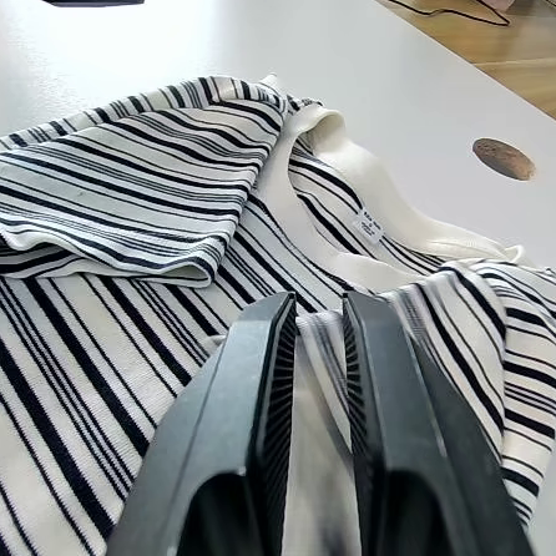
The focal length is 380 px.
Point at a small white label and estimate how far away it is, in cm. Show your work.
Position in the image: (364, 222)
Endpoints: (357, 214), (380, 237)
Size in pixels = √((380 - 357)² + (237 - 214)²) = 33 px
Actual size ≈ 1.6 cm
Depth = focal length · actual size / size in pixels = 380 · 1.6 / 33 = 18.4 cm
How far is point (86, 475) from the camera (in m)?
0.103
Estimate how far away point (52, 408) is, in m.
0.110
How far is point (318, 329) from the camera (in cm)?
12.6
